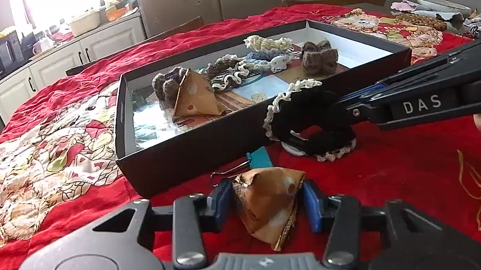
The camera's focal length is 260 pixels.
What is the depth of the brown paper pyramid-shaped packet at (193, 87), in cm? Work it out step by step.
Actual size ≈ 4.4 cm
Opposite edges: (191, 70), (198, 114)
Size in pixels = √((198 − 191)² + (114 − 70)²) = 45 px
Depth = focal length × actual size ÷ size in pixels = 260 × 4.4 ÷ 45 = 25.4 cm
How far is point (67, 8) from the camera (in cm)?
145.7
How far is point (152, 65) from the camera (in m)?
0.332
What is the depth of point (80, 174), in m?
0.199
